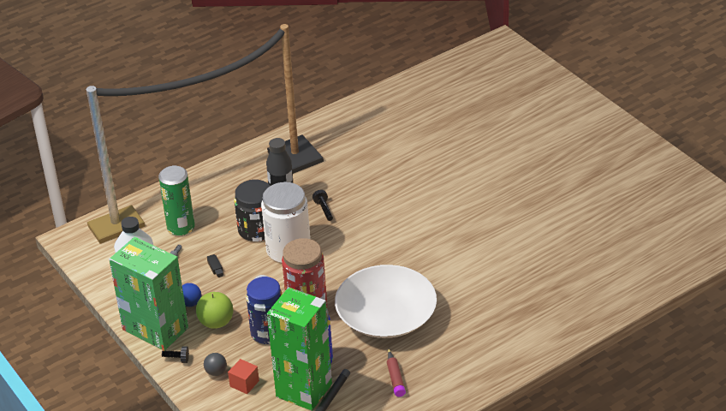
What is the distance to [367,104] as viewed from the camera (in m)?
3.352

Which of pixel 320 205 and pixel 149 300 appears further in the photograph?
pixel 320 205

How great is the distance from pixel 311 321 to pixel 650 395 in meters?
1.241

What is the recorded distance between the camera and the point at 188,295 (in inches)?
113.97

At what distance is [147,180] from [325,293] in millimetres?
1456

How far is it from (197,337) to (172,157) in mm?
1487

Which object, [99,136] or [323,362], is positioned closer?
[323,362]

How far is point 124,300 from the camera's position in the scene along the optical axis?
9.264ft

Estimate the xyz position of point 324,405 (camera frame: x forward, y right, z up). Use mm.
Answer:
(2715, -65, -332)

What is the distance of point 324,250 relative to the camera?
302.3 cm

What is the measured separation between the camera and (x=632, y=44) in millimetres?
4591

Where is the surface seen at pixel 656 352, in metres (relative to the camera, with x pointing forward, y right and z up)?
(3.694, 0.662, -0.332)

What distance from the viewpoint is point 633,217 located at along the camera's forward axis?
305.9 cm

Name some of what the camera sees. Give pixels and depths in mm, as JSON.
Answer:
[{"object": "ball", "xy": [191, 294], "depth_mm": 2896}, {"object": "jar", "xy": [305, 267], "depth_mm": 2796}]

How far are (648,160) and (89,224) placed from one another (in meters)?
1.083

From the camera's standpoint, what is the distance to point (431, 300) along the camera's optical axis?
286.8 cm

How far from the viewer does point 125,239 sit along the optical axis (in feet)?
9.345

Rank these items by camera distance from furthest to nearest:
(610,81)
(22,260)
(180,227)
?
(610,81), (22,260), (180,227)
